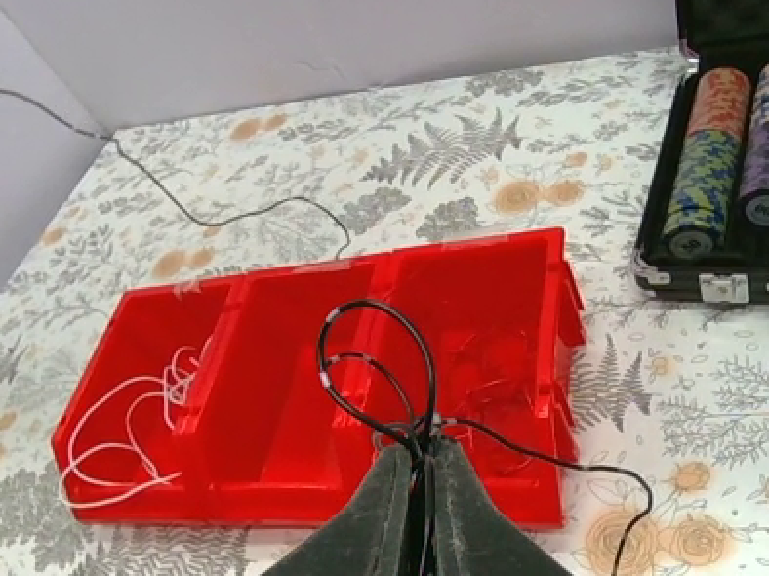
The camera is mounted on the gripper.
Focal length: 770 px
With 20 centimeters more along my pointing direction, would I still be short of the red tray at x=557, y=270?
Yes.
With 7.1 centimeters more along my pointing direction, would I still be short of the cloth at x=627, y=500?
Yes.
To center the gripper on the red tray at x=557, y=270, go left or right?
Right.
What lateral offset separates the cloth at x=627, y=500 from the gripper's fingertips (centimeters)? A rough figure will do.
Right: 11 centimeters.
